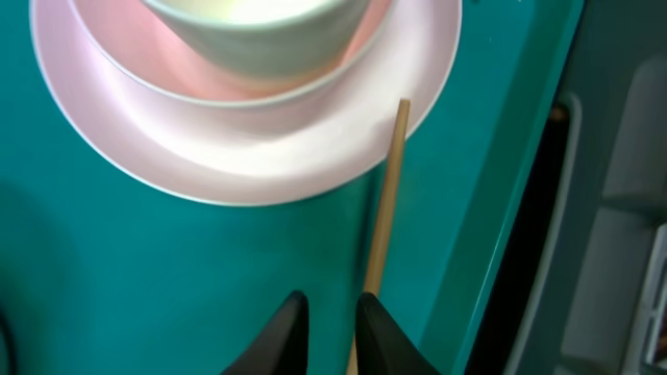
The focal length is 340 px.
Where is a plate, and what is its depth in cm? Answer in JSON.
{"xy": [262, 156], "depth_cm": 15.8}
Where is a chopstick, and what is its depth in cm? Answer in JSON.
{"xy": [385, 198], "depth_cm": 13.5}
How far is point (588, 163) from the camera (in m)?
0.124
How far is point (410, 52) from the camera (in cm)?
15.9
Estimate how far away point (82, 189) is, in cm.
15.7
